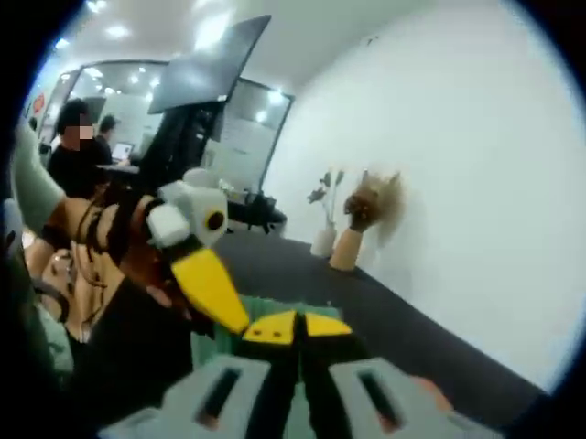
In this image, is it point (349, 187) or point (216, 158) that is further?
point (216, 158)

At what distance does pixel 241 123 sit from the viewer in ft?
7.55

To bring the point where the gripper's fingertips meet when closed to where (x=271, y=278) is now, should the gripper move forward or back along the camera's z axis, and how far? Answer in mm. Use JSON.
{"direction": "forward", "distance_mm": 287}

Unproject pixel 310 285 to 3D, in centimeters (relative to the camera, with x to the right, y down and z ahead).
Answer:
(2.5, 15.5, 44.1)

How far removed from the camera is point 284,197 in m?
1.68

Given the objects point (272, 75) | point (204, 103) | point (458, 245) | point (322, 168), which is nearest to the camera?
point (458, 245)

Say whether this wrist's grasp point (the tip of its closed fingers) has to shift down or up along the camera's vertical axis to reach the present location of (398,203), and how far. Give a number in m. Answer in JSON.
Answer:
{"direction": "up", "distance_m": 0.116}

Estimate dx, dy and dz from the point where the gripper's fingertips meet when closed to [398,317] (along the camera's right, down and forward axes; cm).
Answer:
(22.2, 17.6, 24.5)

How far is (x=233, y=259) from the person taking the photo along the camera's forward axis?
17.44 inches

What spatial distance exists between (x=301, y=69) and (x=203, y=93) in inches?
76.90

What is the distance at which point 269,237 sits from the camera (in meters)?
0.75

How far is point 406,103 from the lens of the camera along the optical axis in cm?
62.0

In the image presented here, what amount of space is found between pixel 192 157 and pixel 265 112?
5.779 feet

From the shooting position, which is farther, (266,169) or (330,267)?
(266,169)

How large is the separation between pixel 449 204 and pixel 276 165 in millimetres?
1955

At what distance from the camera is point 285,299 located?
345mm

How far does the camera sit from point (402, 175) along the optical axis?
2.031 feet

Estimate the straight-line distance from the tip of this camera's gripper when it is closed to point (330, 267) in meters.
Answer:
0.51

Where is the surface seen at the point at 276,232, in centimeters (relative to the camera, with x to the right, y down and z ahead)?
(-19.9, 10.1, 161.8)

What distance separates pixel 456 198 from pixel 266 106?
2.65 m

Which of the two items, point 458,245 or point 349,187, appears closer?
point 458,245

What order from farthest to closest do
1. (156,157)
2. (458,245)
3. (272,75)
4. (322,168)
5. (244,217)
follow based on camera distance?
(272,75) > (244,217) > (322,168) > (156,157) > (458,245)

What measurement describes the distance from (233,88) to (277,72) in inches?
84.42

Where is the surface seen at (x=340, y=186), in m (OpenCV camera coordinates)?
(0.203, -0.179, 0.967)

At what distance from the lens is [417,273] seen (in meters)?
0.48

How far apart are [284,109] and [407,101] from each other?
87.86 inches

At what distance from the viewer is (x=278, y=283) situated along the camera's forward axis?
1.325ft
